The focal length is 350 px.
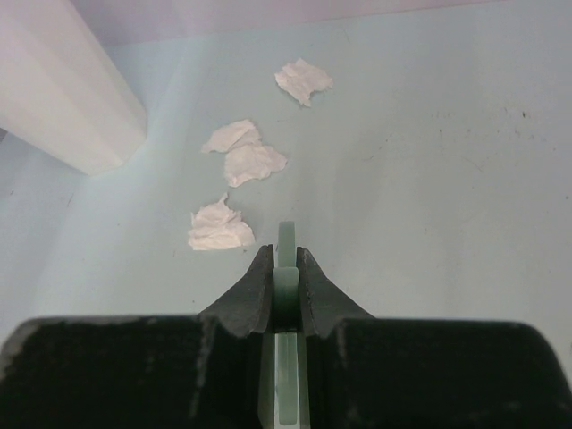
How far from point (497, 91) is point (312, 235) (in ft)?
1.072

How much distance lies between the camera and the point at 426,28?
563mm

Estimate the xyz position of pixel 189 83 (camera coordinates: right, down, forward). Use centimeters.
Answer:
(-18.4, -24.5, 63.8)

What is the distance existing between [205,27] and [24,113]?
0.380 metres

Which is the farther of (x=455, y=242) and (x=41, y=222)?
(x=41, y=222)

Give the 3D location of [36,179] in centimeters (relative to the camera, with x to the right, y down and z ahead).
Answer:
(-45.7, -6.8, 62.2)

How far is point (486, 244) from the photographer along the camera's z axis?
392mm

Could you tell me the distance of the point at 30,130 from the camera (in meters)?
0.471

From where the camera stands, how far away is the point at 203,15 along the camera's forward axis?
0.657 m

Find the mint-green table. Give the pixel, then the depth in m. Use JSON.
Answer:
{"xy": [429, 135], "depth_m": 0.472}

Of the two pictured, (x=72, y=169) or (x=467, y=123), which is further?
(x=72, y=169)

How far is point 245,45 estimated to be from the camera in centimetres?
65.0

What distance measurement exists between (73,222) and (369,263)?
1.528 feet

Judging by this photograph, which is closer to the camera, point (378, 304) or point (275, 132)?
point (378, 304)

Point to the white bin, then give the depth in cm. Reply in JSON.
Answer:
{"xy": [63, 79], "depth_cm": 44.2}

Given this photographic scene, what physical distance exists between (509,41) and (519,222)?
0.298 m

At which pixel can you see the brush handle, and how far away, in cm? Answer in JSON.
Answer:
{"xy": [286, 237], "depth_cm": 13.6}

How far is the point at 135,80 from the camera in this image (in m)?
0.682

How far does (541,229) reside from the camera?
0.386m

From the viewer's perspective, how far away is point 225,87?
0.610 meters
